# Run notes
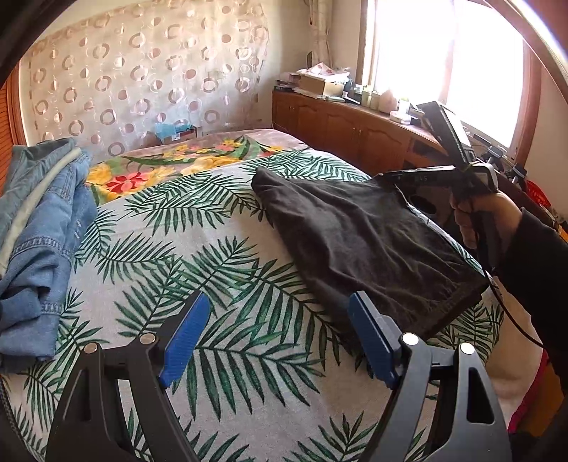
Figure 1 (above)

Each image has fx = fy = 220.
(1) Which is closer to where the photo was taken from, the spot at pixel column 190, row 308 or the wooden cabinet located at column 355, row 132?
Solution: That would be the spot at pixel column 190, row 308.
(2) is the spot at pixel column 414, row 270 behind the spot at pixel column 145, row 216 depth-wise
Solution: no
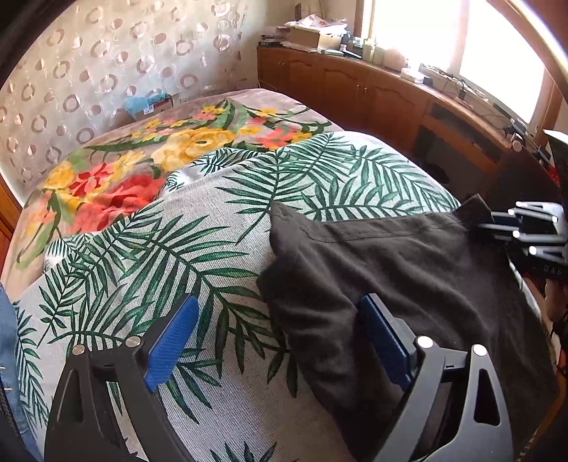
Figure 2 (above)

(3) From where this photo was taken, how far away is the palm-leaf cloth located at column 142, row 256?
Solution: The camera is 13.3 cm from the palm-leaf cloth located at column 142, row 256.
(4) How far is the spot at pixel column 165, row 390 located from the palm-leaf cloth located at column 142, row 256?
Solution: Close to 9.1 cm.
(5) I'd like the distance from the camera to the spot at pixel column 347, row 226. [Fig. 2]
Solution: Estimated at 14.6 cm.
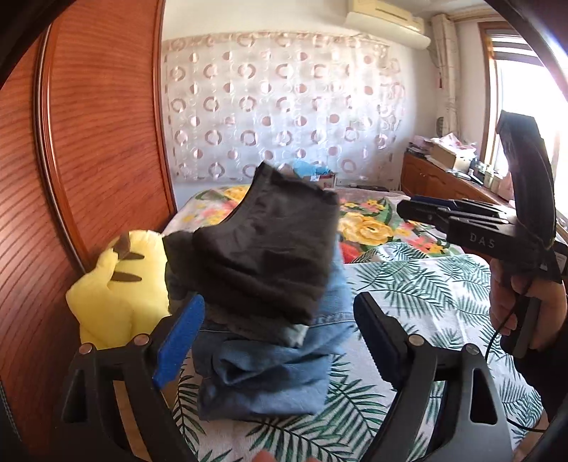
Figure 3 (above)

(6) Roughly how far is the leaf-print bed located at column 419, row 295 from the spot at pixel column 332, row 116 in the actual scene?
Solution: They're about 179.9 cm apart.
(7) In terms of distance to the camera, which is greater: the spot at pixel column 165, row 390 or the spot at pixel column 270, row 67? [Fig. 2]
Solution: The farther one is the spot at pixel column 270, row 67.
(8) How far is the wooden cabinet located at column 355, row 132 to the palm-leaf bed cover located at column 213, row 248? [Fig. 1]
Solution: Roughly 144.6 cm.
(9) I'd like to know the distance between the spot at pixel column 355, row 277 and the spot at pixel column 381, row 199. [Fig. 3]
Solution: roughly 110.9 cm
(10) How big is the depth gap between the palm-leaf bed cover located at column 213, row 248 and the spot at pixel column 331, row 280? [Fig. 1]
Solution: 3.6 cm behind.
